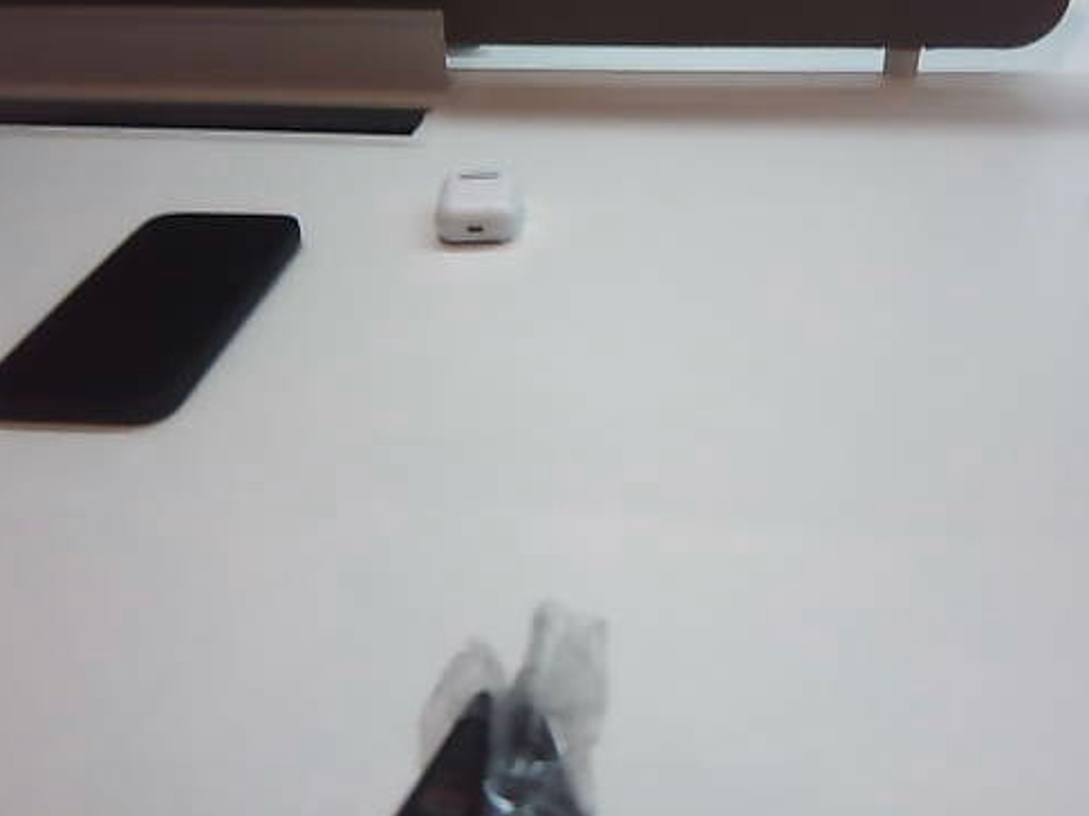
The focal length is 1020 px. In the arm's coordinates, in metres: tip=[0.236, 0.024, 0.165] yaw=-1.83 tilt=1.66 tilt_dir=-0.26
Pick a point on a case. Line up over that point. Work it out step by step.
Case: pixel (478, 207)
Where the gripper would land: below the image
Error right in the image ~ -0.063 m
Error up in the image ~ 0.410 m
Image right, in the arm's axes = (cos(yaw), sin(yaw)) = (cos(-1.83), sin(-1.83)) = (-0.256, -0.967)
Image up, in the arm's axes = (-sin(yaw), cos(yaw)) = (0.967, -0.256)
Move = error right * image right + error up * image up = -0.063 * (-0.256, -0.967) + 0.410 * (0.967, -0.256) = (0.413, -0.044) m
Target = tip + move = (0.236, 0.024) + (0.413, -0.044) = (0.649, -0.020) m
Length of the move = sqrt(0.413**2 + (-0.044)**2) = 0.415 m
Lined up already (within 0.02 m)? 0.415 >= 0.02, so no
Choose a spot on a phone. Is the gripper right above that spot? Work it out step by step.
Phone: pixel (146, 319)
Where the gripper would land: below the image
Error right in the image ~ -0.197 m
Error up in the image ~ 0.321 m
Image right, in the arm's axes = (cos(yaw), sin(yaw)) = (cos(-1.83), sin(-1.83)) = (-0.256, -0.967)
Image up, in the arm's axes = (-sin(yaw), cos(yaw)) = (0.967, -0.256)
Move = error right * image right + error up * image up = -0.197 * (-0.256, -0.967) + 0.321 * (0.967, -0.256) = (0.361, 0.108) m
Target = tip + move = (0.236, 0.024) + (0.361, 0.108) = (0.597, 0.132) m
Length of the move = sqrt(0.361**2 + 0.108**2) = 0.377 m
Lined up (within 0.02 m)? 0.377 >= 0.02, so no
